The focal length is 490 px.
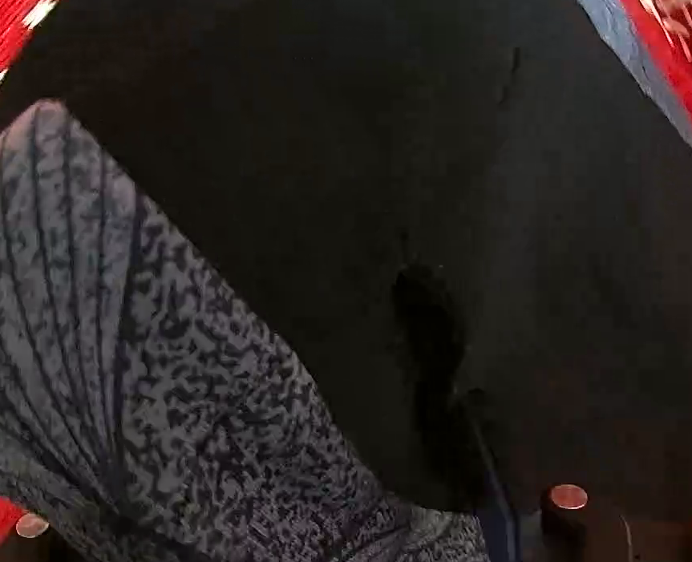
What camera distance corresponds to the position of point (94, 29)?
0.290 ft

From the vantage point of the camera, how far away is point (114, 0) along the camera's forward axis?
0.296 feet

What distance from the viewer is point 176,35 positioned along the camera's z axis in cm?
9.8

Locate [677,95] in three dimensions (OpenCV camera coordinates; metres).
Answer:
(0.267, -0.151, 0.313)

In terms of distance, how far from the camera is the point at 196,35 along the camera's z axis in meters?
0.100

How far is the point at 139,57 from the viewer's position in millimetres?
94

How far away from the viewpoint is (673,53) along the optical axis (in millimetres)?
346

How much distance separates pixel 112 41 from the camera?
9.1cm

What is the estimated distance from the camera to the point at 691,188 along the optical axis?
28.1 centimetres

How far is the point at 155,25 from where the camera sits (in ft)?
0.313
